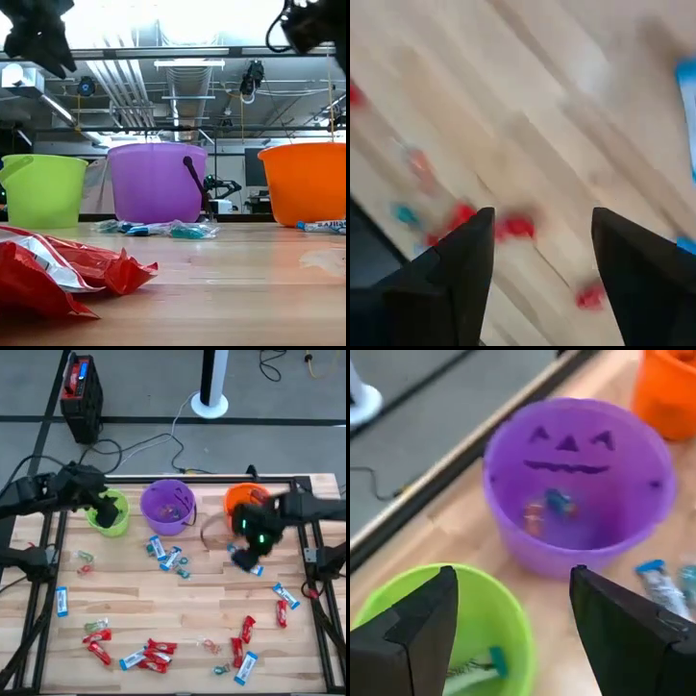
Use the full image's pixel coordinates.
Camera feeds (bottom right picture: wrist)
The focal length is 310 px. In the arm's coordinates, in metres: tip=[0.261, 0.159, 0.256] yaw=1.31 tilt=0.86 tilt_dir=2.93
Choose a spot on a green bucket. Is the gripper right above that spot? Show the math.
Green bucket: at (466, 639)
Going straight down, the gripper lands at: (510, 653)
Gap right in the image ~ -0.046 m
Gap up in the image ~ 0.019 m
Image right, in the arm's axes = (cos(yaw), sin(yaw)) = (cos(1.31), sin(1.31)) = (0.258, 0.966)
Image up, in the arm's axes = (-sin(yaw), cos(yaw)) = (-0.966, 0.258)
Move = gap right * image right + gap up * image up = -0.046 * (0.258, 0.966) + 0.019 * (-0.966, 0.258) = (-0.030, -0.040) m
New position = tip + move = (0.261, 0.159) + (-0.030, -0.040) = (0.231, 0.119) m
Length of the move = sqrt((-0.030)**2 + (-0.040)**2) = 0.050 m
Lined up (within 0.02 m)? 0.050 >= 0.02, so no
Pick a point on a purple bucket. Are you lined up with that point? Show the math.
Purple bucket: at (581, 485)
Going straight down, the gripper lands at: (510, 653)
Gap right in the image ~ 0.100 m
Gap up in the image ~ 0.208 m
Image right, in the arm's axes = (cos(yaw), sin(yaw)) = (cos(1.31), sin(1.31)) = (0.258, 0.966)
Image up, in the arm's axes = (-sin(yaw), cos(yaw)) = (-0.966, 0.258)
Move = gap right * image right + gap up * image up = 0.100 * (0.258, 0.966) + 0.208 * (-0.966, 0.258) = (-0.175, 0.150) m
New position = tip + move = (0.261, 0.159) + (-0.175, 0.150) = (0.086, 0.309) m
Length of the move = sqrt((-0.175)**2 + 0.150**2) = 0.230 m
Lined up (within 0.02 m)? 0.230 >= 0.02, so no
